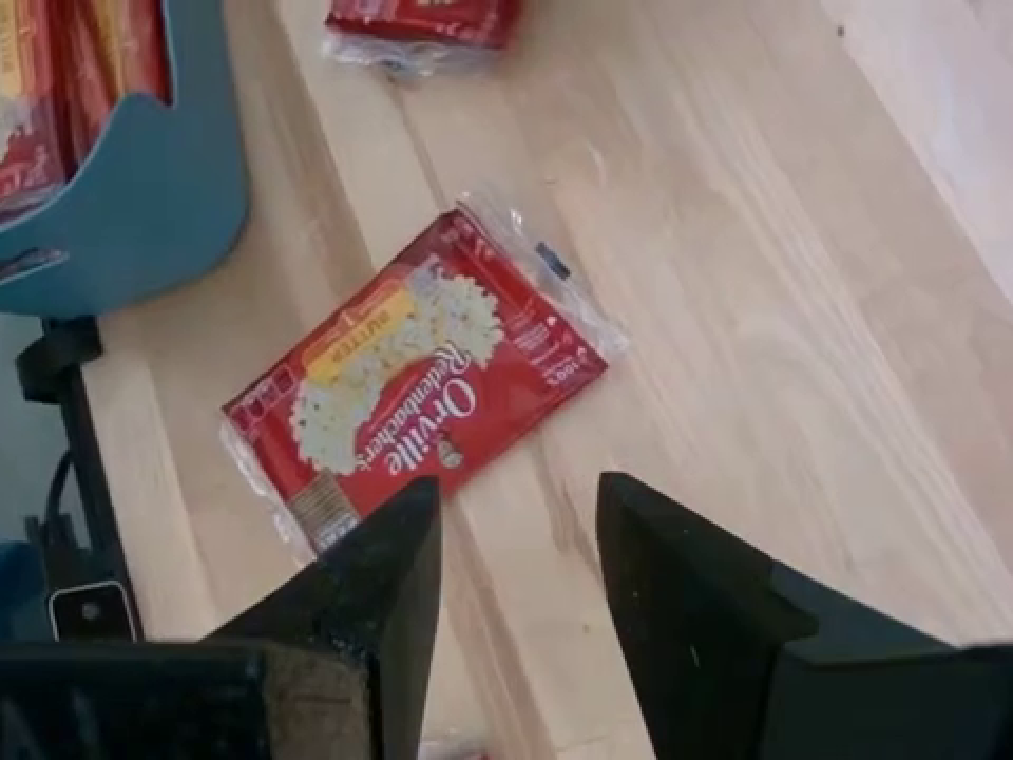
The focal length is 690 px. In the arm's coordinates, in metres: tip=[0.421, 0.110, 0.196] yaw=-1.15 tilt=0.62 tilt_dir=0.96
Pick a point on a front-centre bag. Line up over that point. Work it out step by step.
Front-centre bag: pixel (414, 381)
Spot straight below the gripper: (636, 498)
Error right in the picture: about -0.094 m
Error up in the picture: about 0.053 m
Picture right, in the arm's axes = (cos(yaw), sin(yaw)) = (cos(-1.15), sin(-1.15)) = (0.408, -0.913)
Picture up, in the arm's axes = (-sin(yaw), cos(yaw)) = (0.913, 0.408)
Move = error right * picture right + error up * picture up = -0.094 * (0.408, -0.913) + 0.053 * (0.913, 0.408) = (0.010, 0.107) m
Goal = tip + move = (0.421, 0.110) + (0.010, 0.107) = (0.431, 0.217) m
Distance to move = sqrt(0.010^2 + 0.107^2) = 0.107 m
Lined up before moving (within 0.02 m)? 0.107 >= 0.02, so no
